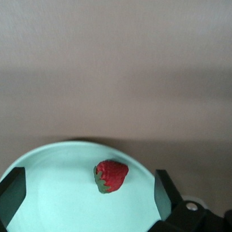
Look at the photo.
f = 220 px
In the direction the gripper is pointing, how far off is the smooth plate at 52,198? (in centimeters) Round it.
9 cm
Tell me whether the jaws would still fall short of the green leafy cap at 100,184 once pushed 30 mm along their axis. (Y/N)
Y
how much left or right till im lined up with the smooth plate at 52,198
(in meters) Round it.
0.05 m to the left
